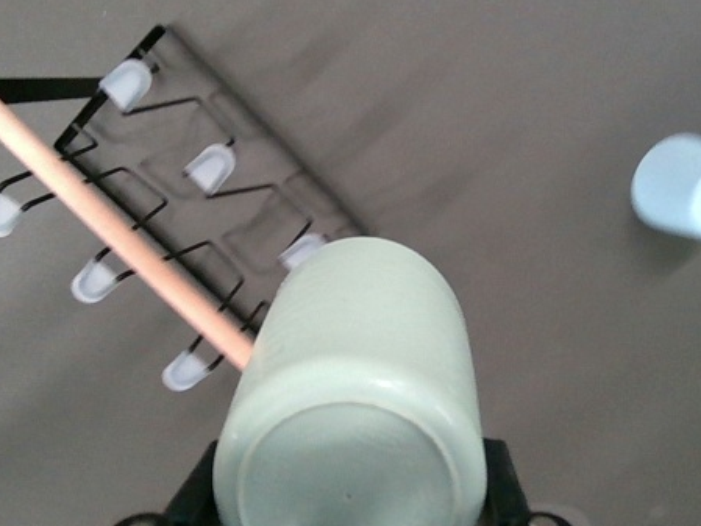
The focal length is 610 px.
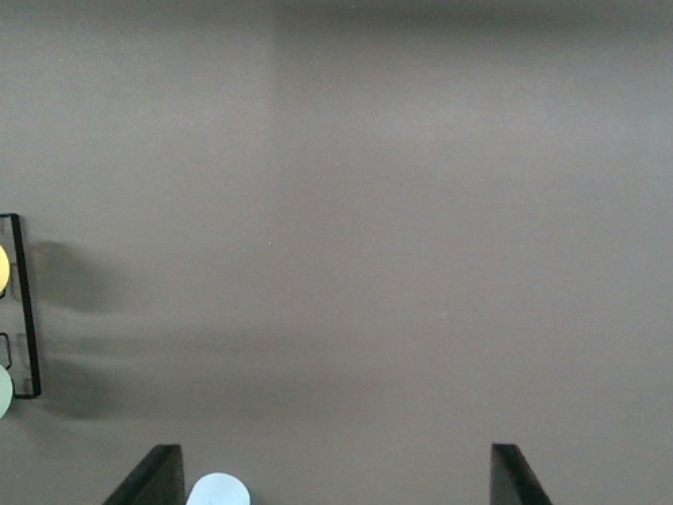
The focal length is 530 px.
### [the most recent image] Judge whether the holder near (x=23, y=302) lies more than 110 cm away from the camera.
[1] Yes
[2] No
[2]

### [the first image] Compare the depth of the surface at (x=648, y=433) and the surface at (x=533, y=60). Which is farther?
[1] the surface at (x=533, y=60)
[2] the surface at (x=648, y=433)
[2]

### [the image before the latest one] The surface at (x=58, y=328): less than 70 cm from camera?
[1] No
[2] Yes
[2]

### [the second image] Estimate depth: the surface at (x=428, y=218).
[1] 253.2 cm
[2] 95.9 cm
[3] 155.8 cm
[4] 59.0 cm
[4]

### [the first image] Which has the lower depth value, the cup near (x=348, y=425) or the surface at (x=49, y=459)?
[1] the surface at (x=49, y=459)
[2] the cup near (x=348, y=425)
[2]

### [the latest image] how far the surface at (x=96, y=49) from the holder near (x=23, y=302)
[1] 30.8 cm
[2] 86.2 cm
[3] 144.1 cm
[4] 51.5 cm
[1]

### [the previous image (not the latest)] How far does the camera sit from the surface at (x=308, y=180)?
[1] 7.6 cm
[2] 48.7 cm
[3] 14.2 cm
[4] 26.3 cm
[2]

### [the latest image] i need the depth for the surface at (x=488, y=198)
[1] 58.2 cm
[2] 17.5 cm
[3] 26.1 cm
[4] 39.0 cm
[1]

